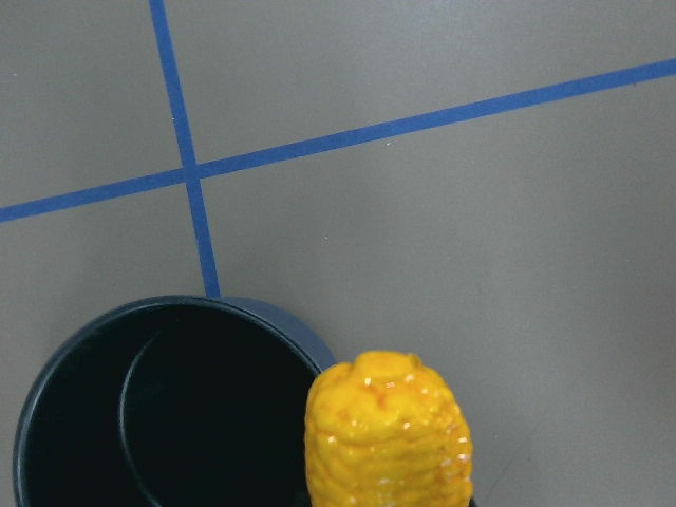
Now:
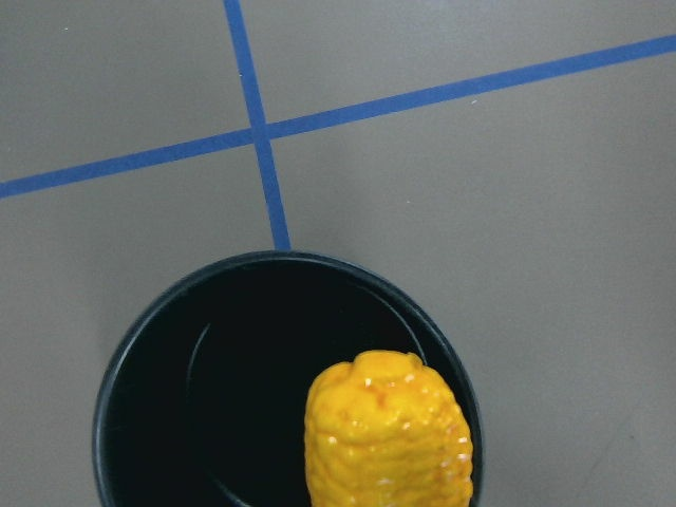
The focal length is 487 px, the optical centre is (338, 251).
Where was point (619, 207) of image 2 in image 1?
[521, 244]
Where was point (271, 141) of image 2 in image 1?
[202, 180]
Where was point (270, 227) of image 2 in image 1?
[200, 261]
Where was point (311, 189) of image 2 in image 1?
[237, 226]
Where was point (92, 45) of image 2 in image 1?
[38, 90]
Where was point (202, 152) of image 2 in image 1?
[137, 191]
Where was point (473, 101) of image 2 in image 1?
[387, 145]
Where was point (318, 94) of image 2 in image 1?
[244, 137]
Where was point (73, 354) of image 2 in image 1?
[20, 376]
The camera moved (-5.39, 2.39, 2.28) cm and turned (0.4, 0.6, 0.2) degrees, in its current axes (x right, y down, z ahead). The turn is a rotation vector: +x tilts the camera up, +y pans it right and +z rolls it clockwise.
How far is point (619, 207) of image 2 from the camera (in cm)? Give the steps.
Same point in image 1: (521, 244)
Lens distortion: small
Without the rotation = (521, 244) rotated by (-0.4, -0.6, -0.2) degrees = (515, 247)
Parallax in x = 515 - 619 = -104 px
Pixels from centre = 515 - 338 = 177 px
Depth = (focal length * move right - pixels from centre * move ahead) / parallax = (487 * (-5.39) - 177 * 2.28) / (-104) = (-2624.93 - 403.56) / (-104) = -3028.49 / (-104) = 29.1 cm
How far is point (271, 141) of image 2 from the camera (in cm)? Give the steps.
Same point in image 1: (202, 180)
Lens distortion: small
Without the rotation = (202, 180) rotated by (-0.4, -0.6, -0.2) degrees = (196, 184)
Parallax in x = 196 - 271 = -75 px
Pixels from centre = 196 - 338 = -142 px
Depth = (focal length * move right - pixels from centre * move ahead) / parallax = (487 * (-5.39) - (-142) * 2.28) / (-75) = (-2624.93 - (-323.76)) / (-75) = -2301.17 / (-75) = 30.7 cm
